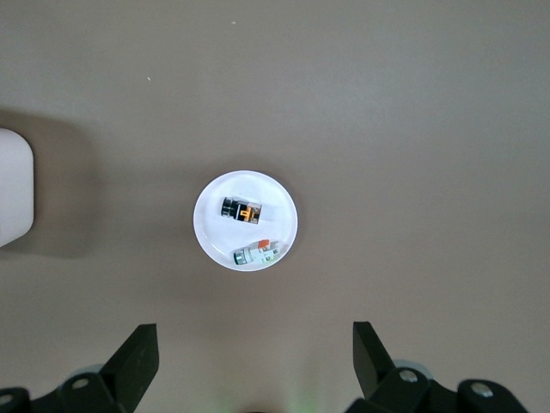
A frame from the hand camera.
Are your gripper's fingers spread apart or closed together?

Spread apart

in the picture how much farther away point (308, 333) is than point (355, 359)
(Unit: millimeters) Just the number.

513

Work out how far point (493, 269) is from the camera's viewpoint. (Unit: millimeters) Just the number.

620

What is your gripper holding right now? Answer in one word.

Nothing

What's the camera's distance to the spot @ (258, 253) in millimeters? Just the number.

587

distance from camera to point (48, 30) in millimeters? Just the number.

538

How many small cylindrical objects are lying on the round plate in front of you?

There are two small cylindrical objects on the plate.

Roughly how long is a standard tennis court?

A standard tennis court is about 24 metres long.

